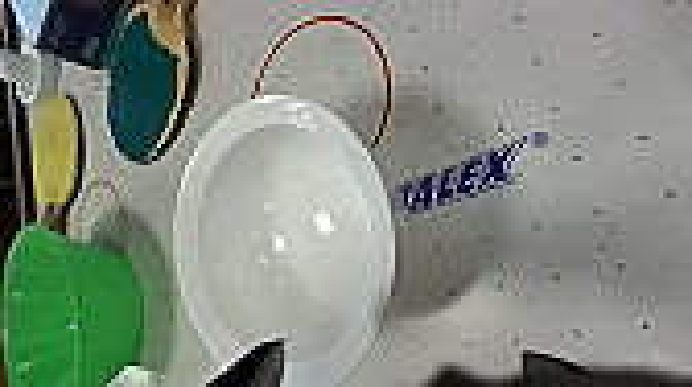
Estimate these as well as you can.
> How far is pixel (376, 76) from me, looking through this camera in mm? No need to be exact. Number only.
231
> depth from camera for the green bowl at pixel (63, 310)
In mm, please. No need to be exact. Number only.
441
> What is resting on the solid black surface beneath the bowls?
The surface beneath the bowls is not solid black; it is pale with small dark dots.
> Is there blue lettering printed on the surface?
Yes, there is.
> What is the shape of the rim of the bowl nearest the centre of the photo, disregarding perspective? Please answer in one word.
Round
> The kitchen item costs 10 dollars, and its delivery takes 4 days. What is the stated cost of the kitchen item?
The stated cost of the kitchen item is 10 dollars.
